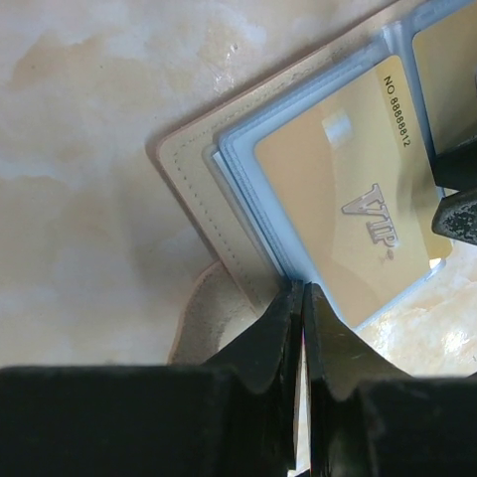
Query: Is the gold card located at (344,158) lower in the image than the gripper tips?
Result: no
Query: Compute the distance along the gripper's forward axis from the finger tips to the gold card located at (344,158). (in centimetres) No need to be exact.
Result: 3
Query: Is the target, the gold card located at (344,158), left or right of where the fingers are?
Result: right
